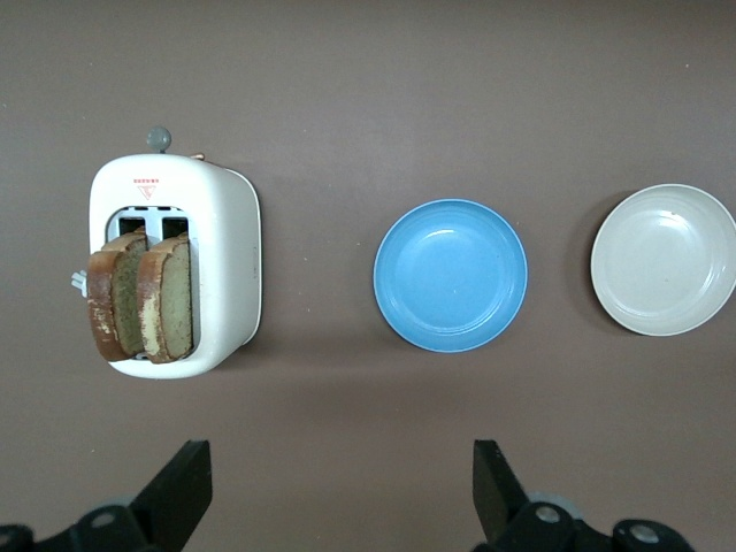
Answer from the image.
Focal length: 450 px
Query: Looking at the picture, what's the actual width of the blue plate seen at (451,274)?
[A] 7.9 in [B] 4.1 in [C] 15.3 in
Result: A
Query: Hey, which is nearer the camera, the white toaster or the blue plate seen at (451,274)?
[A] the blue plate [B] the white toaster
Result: B
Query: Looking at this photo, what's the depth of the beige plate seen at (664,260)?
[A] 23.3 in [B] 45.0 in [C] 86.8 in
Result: A
